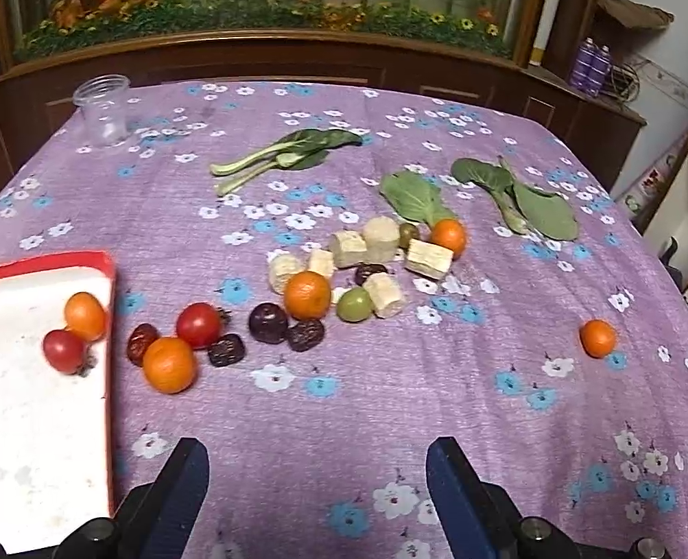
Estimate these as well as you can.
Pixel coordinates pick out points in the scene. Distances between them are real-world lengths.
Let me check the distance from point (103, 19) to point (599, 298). 146.7 cm.
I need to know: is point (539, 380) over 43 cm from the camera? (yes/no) No.
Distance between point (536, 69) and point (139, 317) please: 170.4 cm.
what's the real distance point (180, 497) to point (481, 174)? 53.6 cm.
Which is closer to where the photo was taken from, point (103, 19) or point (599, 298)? Point (599, 298).
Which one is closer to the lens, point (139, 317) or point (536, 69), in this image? Point (139, 317).
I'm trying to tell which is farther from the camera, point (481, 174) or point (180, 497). Point (481, 174).
